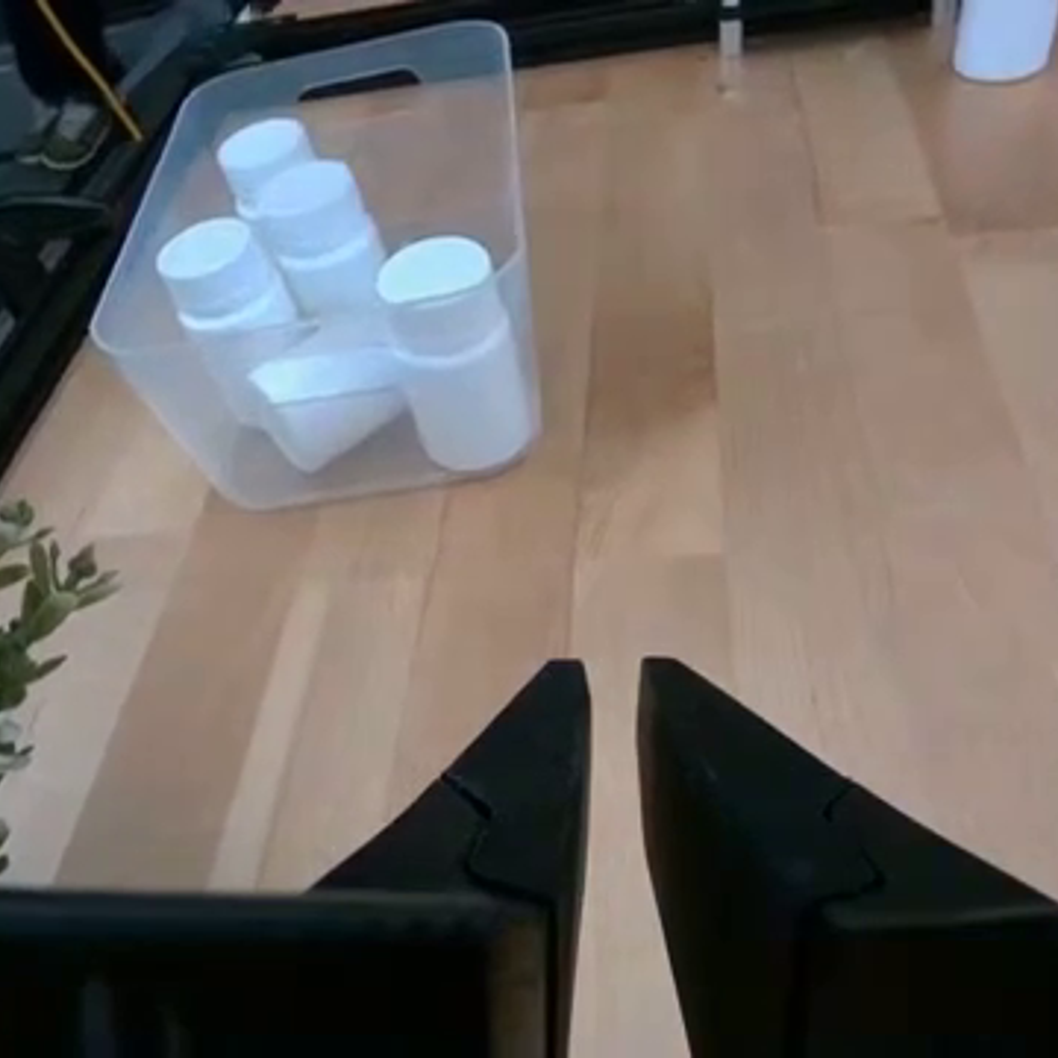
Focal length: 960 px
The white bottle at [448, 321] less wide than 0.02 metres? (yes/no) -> no
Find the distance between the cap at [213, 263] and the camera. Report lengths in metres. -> Estimated at 0.327 metres.
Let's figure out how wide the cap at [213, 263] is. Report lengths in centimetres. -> Looks like 3.4 centimetres.
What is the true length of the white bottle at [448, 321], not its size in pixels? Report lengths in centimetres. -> 7.9 centimetres or so.
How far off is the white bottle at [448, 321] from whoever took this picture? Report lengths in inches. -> Somewhere near 11.4 inches.
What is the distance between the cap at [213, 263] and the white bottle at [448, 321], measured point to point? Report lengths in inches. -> ~3.8 inches
